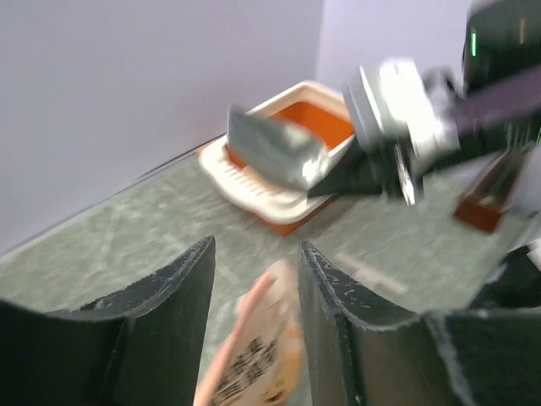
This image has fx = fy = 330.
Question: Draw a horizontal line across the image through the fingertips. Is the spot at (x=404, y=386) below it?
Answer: yes

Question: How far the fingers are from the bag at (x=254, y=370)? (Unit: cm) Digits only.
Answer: 29.4

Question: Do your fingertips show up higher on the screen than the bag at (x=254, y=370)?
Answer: yes

